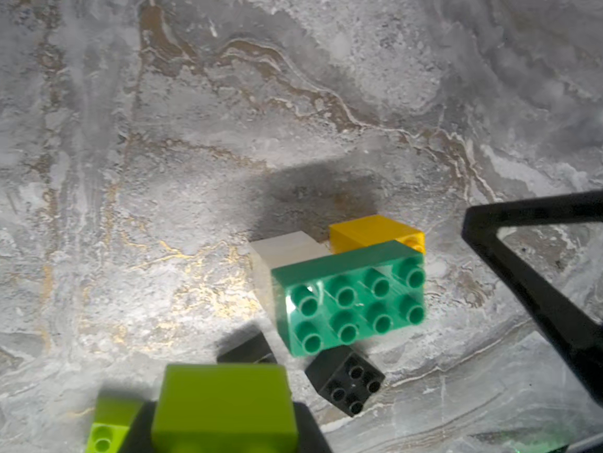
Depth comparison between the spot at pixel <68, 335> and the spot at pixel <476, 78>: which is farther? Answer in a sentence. Between the spot at pixel <68, 335> and the spot at pixel <476, 78>, the one lying at greater depth is the spot at pixel <476, 78>.
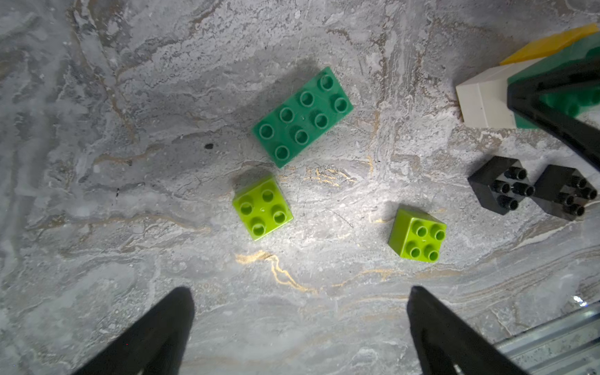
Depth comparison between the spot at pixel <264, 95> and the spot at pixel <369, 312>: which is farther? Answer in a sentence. Between the spot at pixel <264, 95> and the spot at pixel <369, 312>, the one lying at greater depth is the spot at pixel <369, 312>.
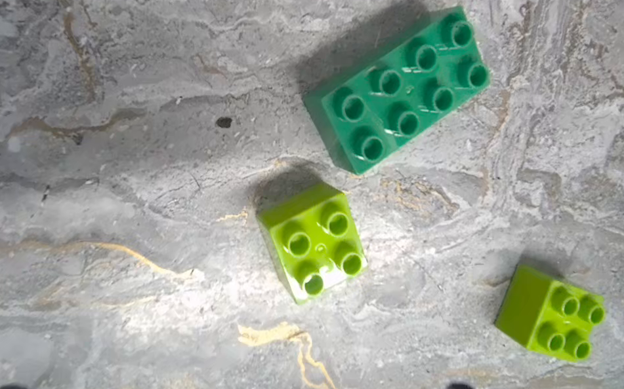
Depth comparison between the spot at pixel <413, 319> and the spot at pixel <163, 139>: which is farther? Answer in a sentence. Between the spot at pixel <413, 319> and the spot at pixel <163, 139>, the one lying at greater depth is the spot at pixel <413, 319>.
